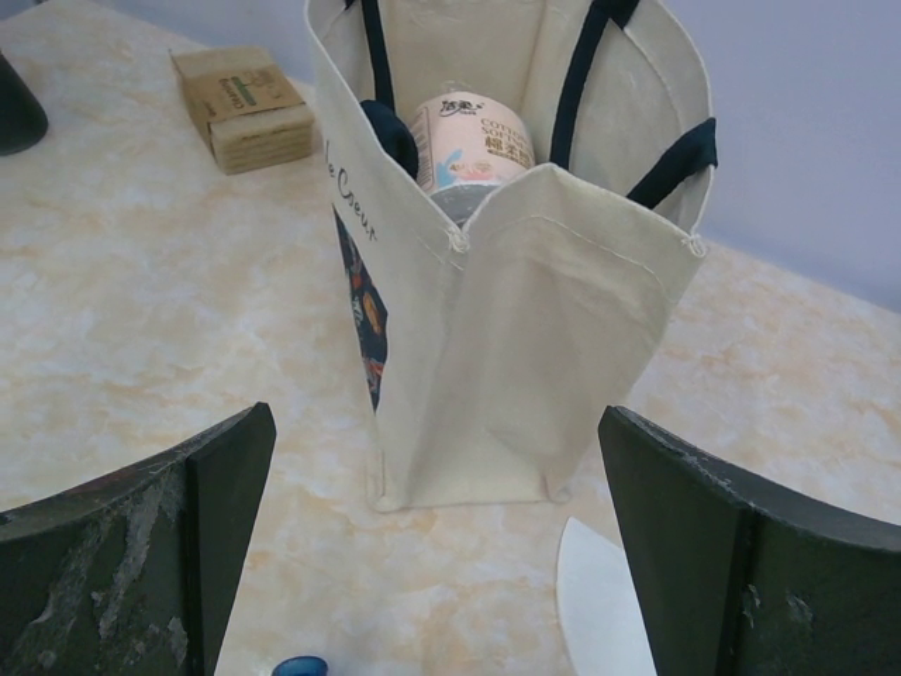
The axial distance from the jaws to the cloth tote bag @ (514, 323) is 11.7 cm.
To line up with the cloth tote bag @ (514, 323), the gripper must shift right.
